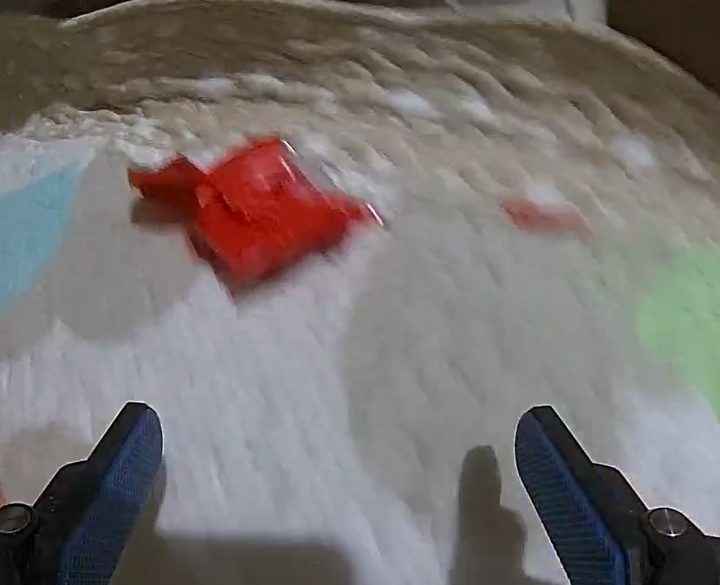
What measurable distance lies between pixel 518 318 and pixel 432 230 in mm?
45

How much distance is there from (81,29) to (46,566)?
0.250 meters

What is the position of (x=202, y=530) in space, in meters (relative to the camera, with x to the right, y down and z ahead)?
(-0.042, 0.065, 0.129)

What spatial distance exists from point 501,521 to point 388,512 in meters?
0.029

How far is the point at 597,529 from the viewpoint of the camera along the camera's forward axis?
0.074m

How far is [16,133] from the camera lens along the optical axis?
0.841 feet

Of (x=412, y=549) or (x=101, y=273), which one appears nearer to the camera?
(x=412, y=549)

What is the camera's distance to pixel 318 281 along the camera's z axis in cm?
17.2

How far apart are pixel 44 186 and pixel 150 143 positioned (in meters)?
0.057

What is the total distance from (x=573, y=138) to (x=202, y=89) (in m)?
0.171

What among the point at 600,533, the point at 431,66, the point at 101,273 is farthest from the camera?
the point at 431,66

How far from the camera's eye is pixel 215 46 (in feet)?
0.717

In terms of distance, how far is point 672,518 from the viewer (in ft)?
0.235

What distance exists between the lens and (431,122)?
21.1cm

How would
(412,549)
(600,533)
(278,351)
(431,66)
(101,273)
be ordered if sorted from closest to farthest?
1. (600,533)
2. (412,549)
3. (278,351)
4. (101,273)
5. (431,66)

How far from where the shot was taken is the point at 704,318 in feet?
0.501

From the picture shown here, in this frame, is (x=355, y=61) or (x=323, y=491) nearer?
(x=323, y=491)

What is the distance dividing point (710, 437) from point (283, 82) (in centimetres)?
21.7

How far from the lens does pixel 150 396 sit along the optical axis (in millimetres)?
151

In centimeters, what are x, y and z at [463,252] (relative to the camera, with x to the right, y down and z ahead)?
(3.5, -1.3, 17.6)

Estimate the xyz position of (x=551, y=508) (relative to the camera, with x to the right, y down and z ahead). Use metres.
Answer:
(0.037, 0.042, 0.093)

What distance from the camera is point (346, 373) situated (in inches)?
6.02
